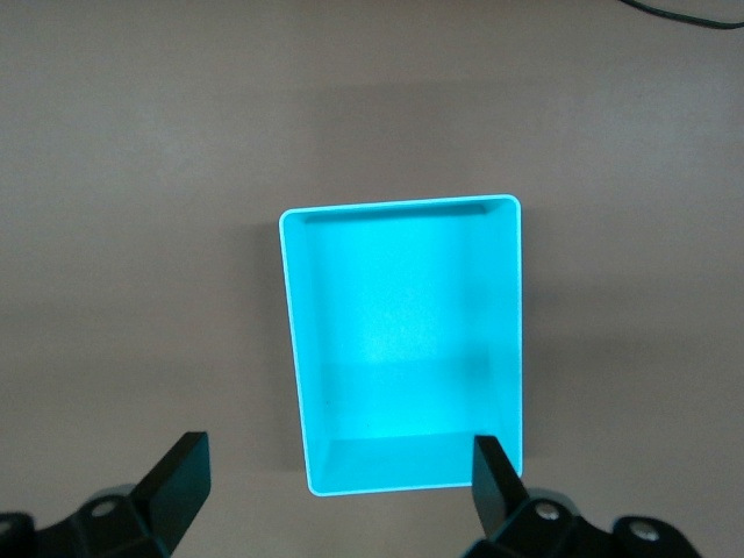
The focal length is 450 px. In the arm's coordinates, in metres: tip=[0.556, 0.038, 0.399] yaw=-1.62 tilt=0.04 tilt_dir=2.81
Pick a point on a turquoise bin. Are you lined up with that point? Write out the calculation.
Turquoise bin: at (403, 290)
Where the gripper would land: (366, 279)
Error right in the image ≈ 0.045 m
Error up in the image ≈ -0.013 m
Image right, in the arm's axes = (cos(yaw), sin(yaw)) = (cos(-1.62), sin(-1.62)) = (-0.049, -0.999)
Image up, in the arm's axes = (-sin(yaw), cos(yaw)) = (0.999, -0.049)
Move = error right × image right + error up × image up = 0.045 × (-0.049, -0.999) + (-0.013) × (0.999, -0.049) = (-0.015, -0.044) m
New position = tip + move = (0.556, 0.038) + (-0.015, -0.044) = (0.541, -0.006) m
Length of the move = √((-0.015)² + (-0.044)²) = 0.046 m
Lined up (within 0.02 m)? 0.046 ≥ 0.02, so no
